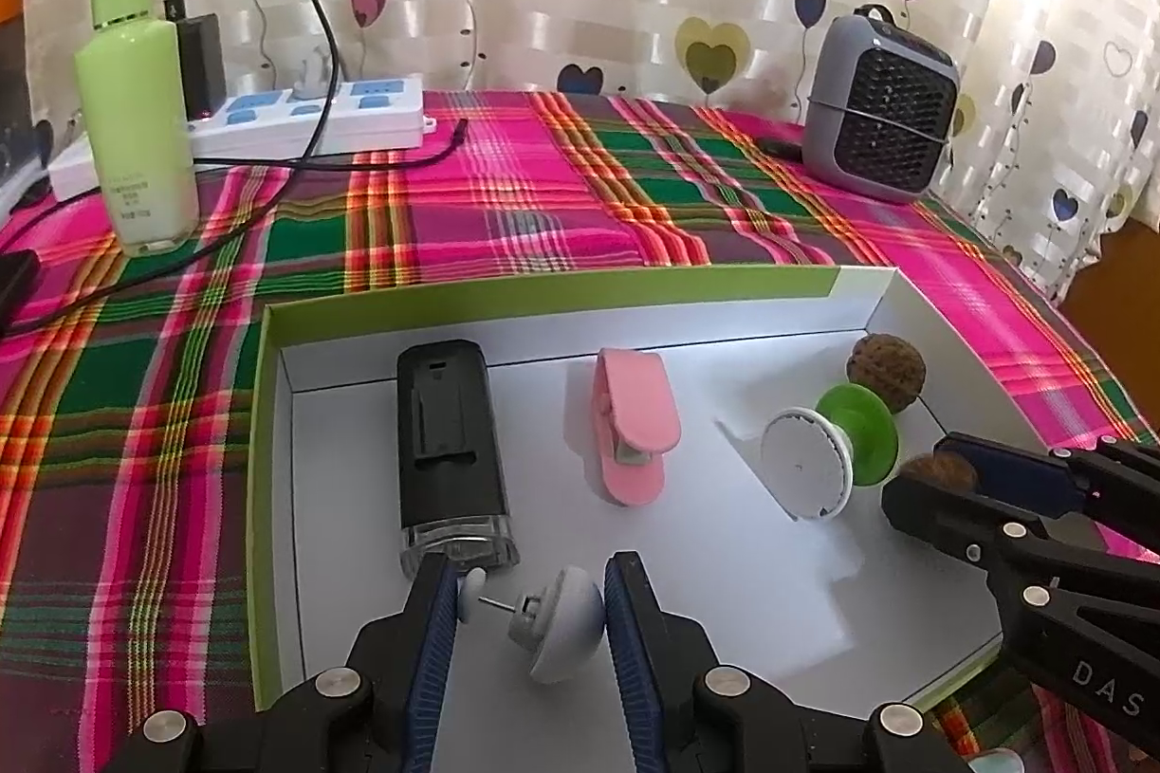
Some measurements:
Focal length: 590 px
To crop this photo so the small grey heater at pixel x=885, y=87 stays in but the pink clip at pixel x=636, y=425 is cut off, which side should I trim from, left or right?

left

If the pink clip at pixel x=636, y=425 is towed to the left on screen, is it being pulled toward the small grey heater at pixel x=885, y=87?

no

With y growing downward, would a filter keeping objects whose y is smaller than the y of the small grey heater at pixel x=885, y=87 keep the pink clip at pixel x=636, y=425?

no

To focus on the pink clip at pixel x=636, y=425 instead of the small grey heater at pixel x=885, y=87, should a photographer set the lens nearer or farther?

nearer

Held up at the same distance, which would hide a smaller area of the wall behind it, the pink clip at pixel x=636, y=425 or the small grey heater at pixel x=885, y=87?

the pink clip

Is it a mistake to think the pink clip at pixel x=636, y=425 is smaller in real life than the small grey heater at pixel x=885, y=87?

no

